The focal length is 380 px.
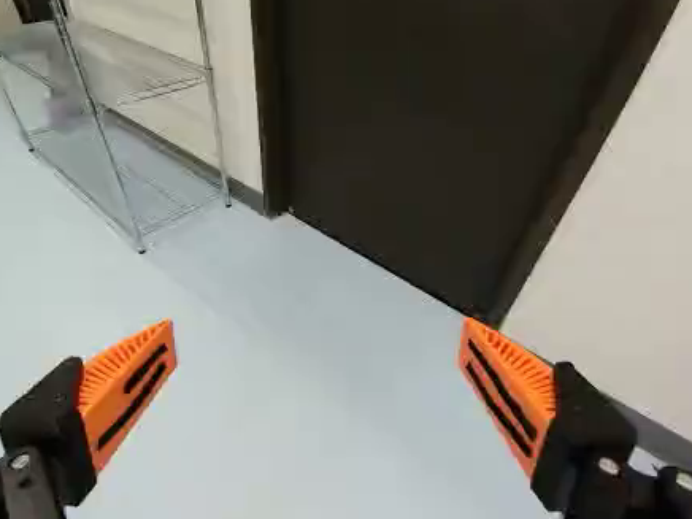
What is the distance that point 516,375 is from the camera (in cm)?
14.4

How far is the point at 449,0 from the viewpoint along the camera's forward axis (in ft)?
2.677

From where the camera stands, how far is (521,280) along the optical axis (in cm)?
101.9

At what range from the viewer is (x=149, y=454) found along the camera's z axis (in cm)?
87.8

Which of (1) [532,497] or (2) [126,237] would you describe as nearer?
(1) [532,497]

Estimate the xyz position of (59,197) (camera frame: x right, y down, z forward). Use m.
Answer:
(-1.290, -0.278, 1.575)

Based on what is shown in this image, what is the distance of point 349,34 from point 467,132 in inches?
16.36

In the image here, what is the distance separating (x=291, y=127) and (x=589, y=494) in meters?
1.378

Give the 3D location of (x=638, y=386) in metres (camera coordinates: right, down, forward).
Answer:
(0.692, 0.301, 0.975)

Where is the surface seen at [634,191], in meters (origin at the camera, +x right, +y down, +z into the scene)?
(0.558, -0.135, 0.786)

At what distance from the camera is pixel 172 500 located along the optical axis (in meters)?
0.816

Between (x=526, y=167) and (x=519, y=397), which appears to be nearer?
(x=519, y=397)

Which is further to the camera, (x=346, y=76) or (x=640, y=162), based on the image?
(x=346, y=76)

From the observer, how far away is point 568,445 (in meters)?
0.119

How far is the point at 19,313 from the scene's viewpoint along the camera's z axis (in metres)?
1.120

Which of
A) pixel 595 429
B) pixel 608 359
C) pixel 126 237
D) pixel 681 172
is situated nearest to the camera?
pixel 595 429

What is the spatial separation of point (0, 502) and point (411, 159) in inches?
43.42

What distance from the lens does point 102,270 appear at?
4.189 feet

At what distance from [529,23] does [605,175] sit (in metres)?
0.339

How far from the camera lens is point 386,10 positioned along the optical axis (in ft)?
2.988

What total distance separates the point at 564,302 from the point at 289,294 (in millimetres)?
789

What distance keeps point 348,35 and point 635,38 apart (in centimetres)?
64.1

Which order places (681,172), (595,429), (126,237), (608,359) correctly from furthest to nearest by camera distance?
(126,237)
(608,359)
(681,172)
(595,429)
